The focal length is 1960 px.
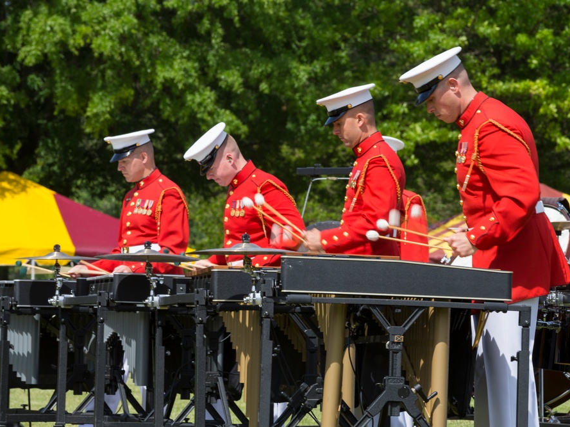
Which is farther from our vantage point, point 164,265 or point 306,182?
point 306,182

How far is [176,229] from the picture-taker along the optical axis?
14.1m

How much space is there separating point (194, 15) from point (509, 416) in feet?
86.2

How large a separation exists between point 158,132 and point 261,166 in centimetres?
212

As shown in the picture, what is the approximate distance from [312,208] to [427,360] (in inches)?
1349

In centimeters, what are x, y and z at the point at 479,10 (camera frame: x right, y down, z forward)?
(353, -369, 3552)

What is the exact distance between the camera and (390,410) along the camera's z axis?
843 centimetres

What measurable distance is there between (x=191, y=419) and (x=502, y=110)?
9802 millimetres

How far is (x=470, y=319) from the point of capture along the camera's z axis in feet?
29.7

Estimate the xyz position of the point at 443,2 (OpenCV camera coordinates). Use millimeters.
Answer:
(3066, -4096, 37897)

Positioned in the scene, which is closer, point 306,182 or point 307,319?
point 307,319

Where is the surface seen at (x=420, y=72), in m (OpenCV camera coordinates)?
(0.62, -0.65, 8.92)

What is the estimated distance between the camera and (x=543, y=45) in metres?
33.9

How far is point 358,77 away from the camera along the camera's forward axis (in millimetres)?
36340

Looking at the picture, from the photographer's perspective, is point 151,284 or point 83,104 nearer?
point 151,284

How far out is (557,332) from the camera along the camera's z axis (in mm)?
12963

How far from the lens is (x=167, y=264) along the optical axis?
14.2 meters

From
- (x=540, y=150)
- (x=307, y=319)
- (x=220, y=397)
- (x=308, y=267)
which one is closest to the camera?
(x=308, y=267)

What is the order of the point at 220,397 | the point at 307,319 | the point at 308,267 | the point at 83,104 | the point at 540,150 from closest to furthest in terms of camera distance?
the point at 308,267 < the point at 307,319 < the point at 220,397 < the point at 83,104 < the point at 540,150

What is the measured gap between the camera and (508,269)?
8.86m

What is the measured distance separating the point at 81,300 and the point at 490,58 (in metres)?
24.3

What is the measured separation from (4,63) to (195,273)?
22.9 metres

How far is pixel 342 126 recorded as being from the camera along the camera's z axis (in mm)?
10968
